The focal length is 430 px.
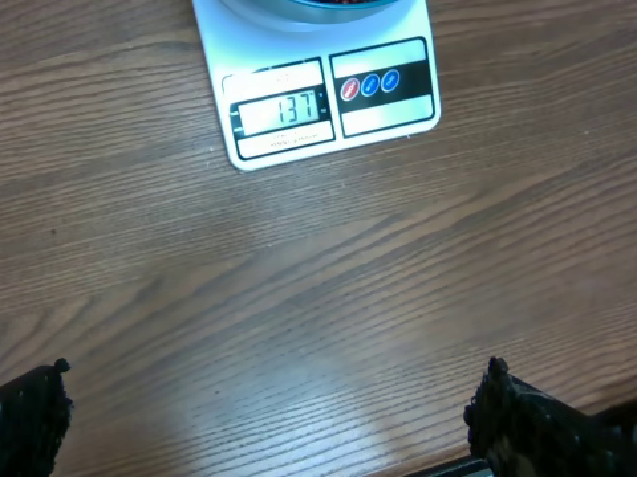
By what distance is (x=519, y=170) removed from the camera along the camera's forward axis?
34.5cm

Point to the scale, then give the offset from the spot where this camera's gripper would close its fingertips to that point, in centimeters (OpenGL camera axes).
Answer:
(317,98), offset (0.9, 12.9, -19.9)

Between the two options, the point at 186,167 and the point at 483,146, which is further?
the point at 483,146

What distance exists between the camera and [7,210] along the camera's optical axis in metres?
0.28

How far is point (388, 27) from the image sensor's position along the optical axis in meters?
0.29

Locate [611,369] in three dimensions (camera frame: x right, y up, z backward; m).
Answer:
(0.239, -0.108, -0.375)

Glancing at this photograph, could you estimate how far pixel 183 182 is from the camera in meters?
0.30

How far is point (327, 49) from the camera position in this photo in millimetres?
287

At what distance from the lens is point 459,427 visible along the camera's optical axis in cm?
35.5

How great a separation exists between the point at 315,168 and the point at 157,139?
0.373 feet

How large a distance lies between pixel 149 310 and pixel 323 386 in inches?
5.61

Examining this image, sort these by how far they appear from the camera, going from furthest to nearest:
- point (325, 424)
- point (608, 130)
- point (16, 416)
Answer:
point (608, 130) → point (325, 424) → point (16, 416)

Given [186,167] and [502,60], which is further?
[502,60]

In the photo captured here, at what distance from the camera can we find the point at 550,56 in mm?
341

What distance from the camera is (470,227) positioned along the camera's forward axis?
0.34 metres

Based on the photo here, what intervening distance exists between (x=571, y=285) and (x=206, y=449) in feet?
1.03

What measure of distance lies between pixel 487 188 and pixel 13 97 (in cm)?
34.6

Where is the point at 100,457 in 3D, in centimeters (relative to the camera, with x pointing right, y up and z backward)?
(-16.2, -16.4, -30.4)
